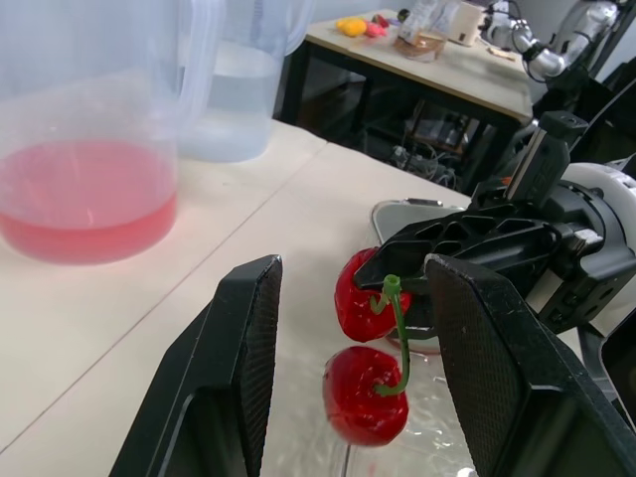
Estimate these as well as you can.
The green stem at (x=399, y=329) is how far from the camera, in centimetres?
~11.6 centimetres
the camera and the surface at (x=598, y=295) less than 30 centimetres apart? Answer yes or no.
Yes
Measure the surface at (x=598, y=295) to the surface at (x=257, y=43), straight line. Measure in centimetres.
~45.8 centimetres
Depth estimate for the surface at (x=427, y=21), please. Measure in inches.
~49.6 inches
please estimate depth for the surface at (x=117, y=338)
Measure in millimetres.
~307 millimetres
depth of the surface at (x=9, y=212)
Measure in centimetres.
~32.3 centimetres
